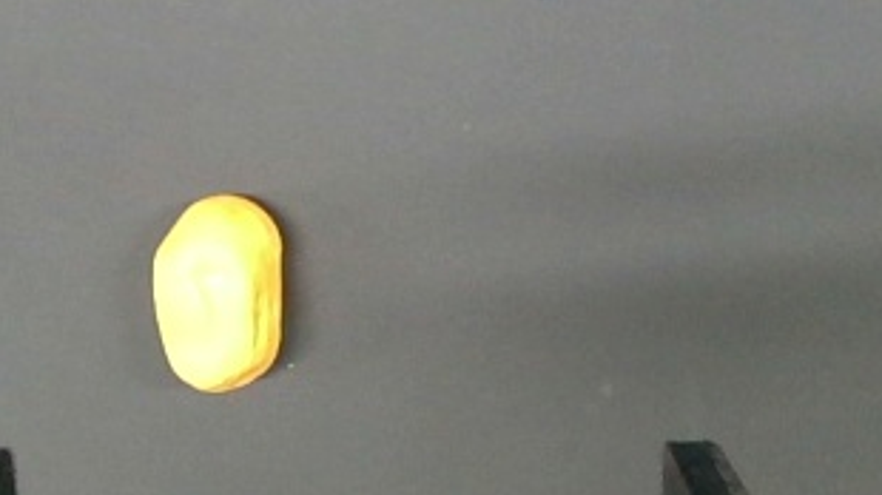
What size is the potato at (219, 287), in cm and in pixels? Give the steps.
Real size ≈ 9.3 cm
Edges: (219, 194), (219, 394)
Size in pixels = 394 - 194 = 200 px
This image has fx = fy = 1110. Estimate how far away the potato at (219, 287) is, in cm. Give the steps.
Depth = focal length × real size / size in pixels = 1110 × 9.3 / 200 = 51.6 cm
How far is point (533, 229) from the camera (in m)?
0.545
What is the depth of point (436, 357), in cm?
55.9
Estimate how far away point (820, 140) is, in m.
0.531
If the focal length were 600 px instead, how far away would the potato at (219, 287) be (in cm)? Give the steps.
Depth = focal length × real size / size in pixels = 600 × 9.3 / 200 = 27.9 cm
